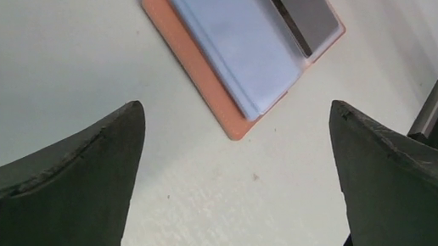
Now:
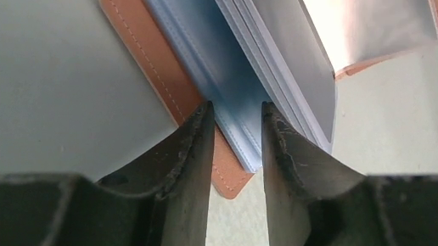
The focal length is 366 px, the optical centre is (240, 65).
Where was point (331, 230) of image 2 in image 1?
on the gripper
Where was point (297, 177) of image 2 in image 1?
on the gripper
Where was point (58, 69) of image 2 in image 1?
[47, 14]
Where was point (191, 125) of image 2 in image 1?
on the gripper
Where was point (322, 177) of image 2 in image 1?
on the gripper
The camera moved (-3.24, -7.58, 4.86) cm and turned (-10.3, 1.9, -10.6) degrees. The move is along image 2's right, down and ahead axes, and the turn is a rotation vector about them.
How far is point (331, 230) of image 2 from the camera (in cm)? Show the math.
Match in image 1: it moves with the camera, so can't triangulate
Depth ≈ 4.7 cm
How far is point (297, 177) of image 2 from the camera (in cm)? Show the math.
Match in image 1: it moves with the camera, so can't triangulate
Depth ≈ 7.3 cm
